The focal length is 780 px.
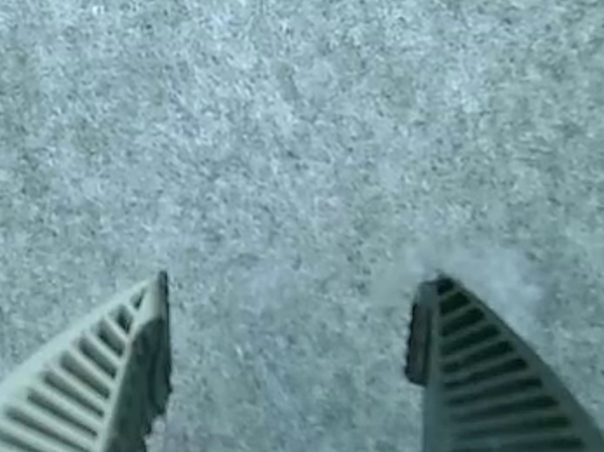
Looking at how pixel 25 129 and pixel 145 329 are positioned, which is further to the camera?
pixel 25 129

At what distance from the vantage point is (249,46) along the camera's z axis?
0.177 m

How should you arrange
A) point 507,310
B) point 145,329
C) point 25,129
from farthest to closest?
point 507,310 → point 25,129 → point 145,329

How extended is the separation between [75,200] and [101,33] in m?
0.038

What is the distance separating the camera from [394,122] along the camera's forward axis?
184 mm

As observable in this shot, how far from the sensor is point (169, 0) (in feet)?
0.569

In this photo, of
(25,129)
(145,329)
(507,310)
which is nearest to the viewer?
(145,329)

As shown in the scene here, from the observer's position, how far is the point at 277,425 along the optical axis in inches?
7.20

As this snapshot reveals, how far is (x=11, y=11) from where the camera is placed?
168 millimetres

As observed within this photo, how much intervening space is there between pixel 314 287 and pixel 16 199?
0.230 feet

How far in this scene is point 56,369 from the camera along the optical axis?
0.326 ft

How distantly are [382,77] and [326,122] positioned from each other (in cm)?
1.7

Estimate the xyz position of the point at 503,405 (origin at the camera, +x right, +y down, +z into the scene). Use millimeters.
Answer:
(25, 22, 103)

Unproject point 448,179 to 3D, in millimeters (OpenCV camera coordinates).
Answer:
(34, -11, 187)

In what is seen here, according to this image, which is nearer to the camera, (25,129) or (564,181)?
(25,129)

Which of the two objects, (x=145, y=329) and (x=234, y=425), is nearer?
(x=145, y=329)

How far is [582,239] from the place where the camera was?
0.194 metres

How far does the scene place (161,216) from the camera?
176 millimetres

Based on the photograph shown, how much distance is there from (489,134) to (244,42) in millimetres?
62

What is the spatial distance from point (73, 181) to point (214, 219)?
0.033m

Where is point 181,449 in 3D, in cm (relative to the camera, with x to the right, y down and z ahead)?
(-2.7, 5.0, 17.9)

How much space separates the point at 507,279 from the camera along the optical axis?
19.1 centimetres
